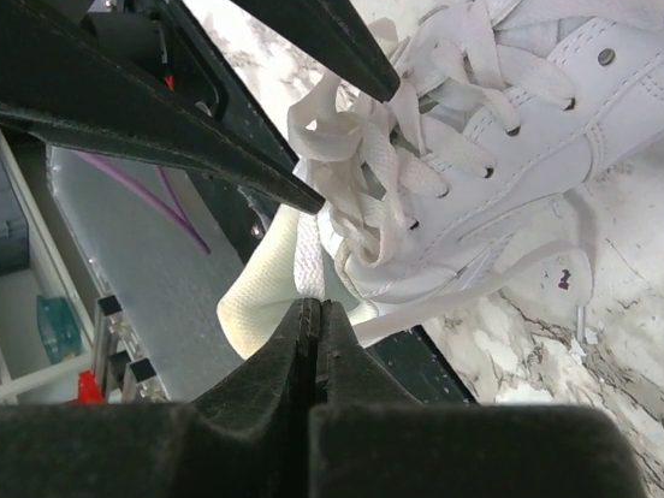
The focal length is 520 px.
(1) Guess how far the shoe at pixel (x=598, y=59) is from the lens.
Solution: 12.1 cm
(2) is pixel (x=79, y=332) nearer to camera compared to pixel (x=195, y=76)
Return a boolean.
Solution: false
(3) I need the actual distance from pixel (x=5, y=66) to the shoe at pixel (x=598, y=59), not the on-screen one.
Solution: 12.1 cm
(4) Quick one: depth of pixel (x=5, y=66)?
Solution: 7.9 cm
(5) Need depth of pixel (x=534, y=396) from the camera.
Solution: 25.6 cm
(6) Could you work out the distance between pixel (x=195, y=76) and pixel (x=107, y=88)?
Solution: 34.9 cm
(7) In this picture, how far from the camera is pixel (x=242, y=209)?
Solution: 42.2 cm
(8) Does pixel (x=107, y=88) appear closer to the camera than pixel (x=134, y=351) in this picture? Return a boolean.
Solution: true
